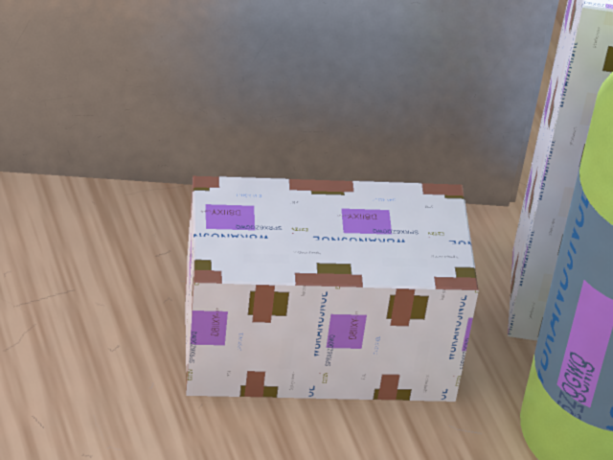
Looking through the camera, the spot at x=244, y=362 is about 0.905 meters away.
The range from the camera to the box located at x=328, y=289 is 0.876 meters.
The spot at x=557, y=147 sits 0.881 meters from the camera.
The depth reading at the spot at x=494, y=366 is 0.950 meters.
